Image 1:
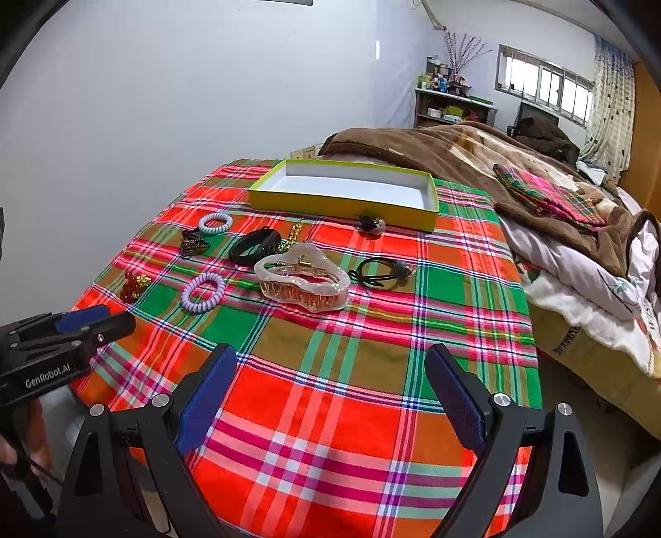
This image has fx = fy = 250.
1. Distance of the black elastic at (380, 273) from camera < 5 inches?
No
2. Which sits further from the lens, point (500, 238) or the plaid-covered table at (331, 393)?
Point (500, 238)
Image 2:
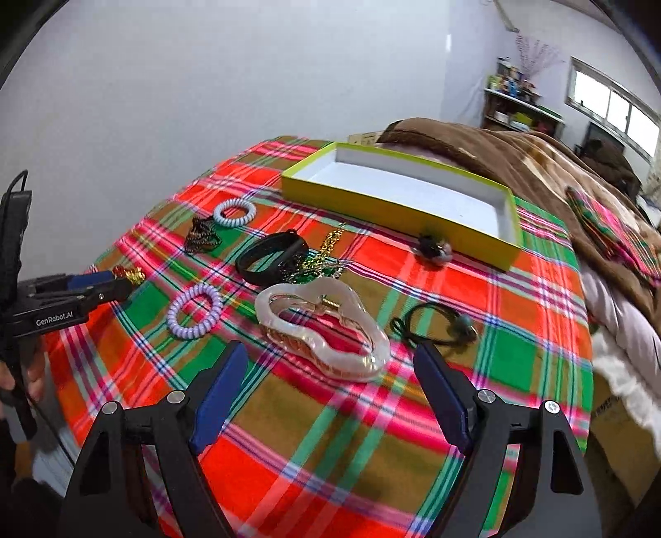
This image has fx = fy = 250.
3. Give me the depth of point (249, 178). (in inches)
About 14 inches
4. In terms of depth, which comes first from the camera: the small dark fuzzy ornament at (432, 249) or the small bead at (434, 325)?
The small bead
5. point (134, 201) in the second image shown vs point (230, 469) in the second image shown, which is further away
Point (134, 201) in the second image shown
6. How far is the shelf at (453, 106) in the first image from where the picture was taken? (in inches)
About 69 inches
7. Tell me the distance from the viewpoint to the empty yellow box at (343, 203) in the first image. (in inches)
About 13 inches
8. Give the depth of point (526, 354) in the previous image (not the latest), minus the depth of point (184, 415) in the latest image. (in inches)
5 inches
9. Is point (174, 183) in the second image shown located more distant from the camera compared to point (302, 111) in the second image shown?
No
